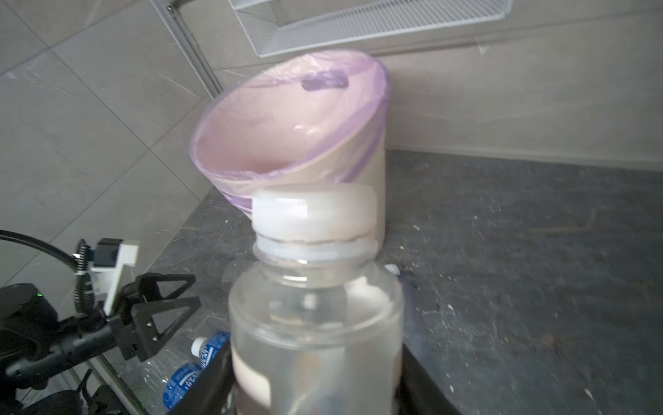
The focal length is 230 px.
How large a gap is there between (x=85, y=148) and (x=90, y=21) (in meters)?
0.265

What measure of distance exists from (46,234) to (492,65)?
3.227 feet

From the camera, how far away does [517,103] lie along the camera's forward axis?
45.0 cm

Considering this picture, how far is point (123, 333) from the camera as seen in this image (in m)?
0.299

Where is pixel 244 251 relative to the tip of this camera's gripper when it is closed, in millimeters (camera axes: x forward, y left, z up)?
(478, 176, -53)

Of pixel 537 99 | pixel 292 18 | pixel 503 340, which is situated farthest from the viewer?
pixel 292 18

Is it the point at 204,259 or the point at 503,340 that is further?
the point at 204,259

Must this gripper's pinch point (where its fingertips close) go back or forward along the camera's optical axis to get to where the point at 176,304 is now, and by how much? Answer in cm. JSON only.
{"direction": "forward", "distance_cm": 23.2}

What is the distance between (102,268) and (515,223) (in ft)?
2.138

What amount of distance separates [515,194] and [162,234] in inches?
36.67

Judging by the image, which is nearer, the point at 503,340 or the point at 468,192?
the point at 503,340

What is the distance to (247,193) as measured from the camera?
0.250 metres

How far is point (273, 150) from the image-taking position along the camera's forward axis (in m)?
0.463

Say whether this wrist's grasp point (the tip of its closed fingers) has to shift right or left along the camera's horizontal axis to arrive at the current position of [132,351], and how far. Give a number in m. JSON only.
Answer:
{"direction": "left", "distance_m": 0.240}

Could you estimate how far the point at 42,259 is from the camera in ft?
1.721

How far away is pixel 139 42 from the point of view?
0.603 meters

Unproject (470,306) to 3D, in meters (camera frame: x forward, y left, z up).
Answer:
(0.370, -0.246, -0.149)

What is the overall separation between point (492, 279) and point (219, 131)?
0.497 m

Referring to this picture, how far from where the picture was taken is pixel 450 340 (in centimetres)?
35.3

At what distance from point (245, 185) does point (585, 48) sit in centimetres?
54.6

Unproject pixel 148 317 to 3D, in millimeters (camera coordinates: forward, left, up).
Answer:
(303, 219, -135)

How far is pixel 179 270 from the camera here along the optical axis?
60.4 cm

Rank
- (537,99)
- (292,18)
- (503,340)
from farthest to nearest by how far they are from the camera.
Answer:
(292,18) → (537,99) → (503,340)

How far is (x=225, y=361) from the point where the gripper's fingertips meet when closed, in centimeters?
3.4

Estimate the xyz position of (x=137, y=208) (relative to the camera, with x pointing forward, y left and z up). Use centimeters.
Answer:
(66.6, 51.4, -0.2)

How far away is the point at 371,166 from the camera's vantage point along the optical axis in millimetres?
272
